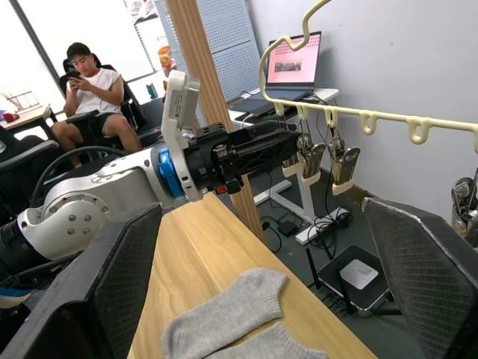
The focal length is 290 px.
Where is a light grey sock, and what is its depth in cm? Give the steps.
Location: (248, 304)
Opposite edges: (162, 347), (285, 282)
Size in the image = √((285 − 162)² + (347 − 282)²) = 139 px
Real size ≈ 18.3 cm
Depth = focal length × real size ÷ size in the image = 290 × 18.3 ÷ 139 = 38.2 cm
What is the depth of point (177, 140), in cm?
25.3
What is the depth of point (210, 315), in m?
0.394
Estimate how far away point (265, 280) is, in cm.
41.9
